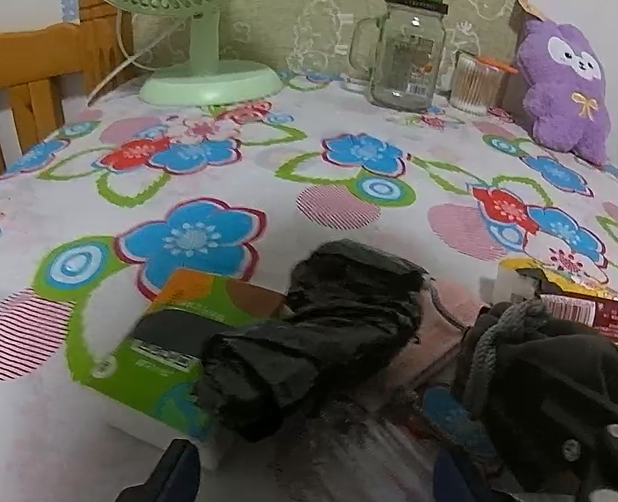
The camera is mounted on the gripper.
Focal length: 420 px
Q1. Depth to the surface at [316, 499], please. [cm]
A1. 12.0 centimetres, roughly.

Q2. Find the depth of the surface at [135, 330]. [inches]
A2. Maybe 5.6 inches.

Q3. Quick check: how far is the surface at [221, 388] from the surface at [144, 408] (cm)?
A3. roughly 3.4 centimetres

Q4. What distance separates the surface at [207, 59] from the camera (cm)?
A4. About 45.4 centimetres.

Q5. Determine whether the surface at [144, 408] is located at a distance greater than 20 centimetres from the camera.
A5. no

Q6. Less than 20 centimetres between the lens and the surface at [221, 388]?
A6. yes

